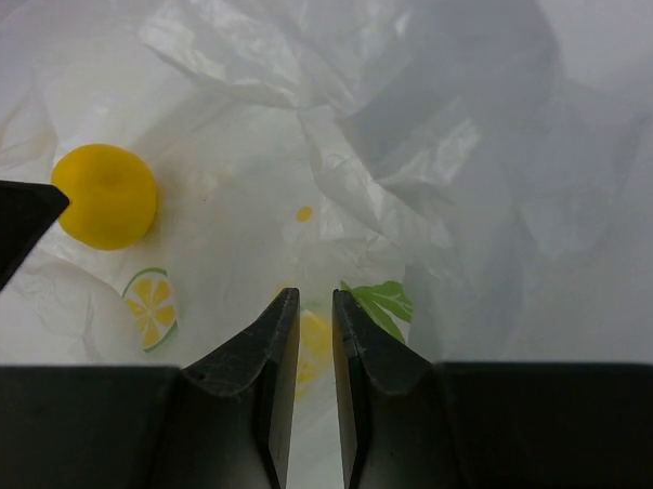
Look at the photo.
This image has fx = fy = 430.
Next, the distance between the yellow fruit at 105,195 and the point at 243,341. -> approximately 22.9 centimeters
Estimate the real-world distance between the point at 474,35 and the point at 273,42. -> approximately 13.5 centimeters
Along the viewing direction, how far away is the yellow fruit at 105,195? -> approximately 27.7 centimeters
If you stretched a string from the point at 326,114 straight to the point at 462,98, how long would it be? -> approximately 8.4 centimeters
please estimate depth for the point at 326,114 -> approximately 27.3 centimeters
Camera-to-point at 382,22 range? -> approximately 26.5 centimeters
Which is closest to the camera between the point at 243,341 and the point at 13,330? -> the point at 243,341
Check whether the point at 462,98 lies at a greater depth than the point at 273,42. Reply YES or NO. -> NO
